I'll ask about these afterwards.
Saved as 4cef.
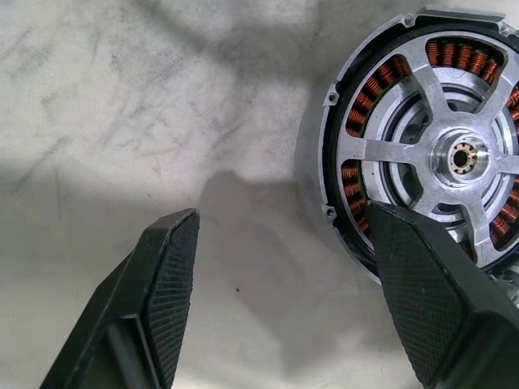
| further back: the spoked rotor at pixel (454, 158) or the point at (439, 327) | The spoked rotor at pixel (454, 158) |
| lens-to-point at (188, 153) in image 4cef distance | 123 millimeters |
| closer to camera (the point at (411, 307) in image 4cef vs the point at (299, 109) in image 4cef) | The point at (411, 307) in image 4cef |
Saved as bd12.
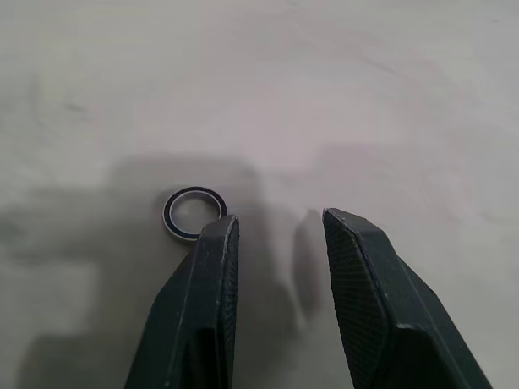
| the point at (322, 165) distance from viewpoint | 130 millimeters |
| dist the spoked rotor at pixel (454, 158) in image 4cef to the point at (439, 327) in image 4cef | 67 millimeters |
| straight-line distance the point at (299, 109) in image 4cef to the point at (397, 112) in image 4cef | 36 millimeters |
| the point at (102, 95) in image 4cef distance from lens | 117 millimeters |
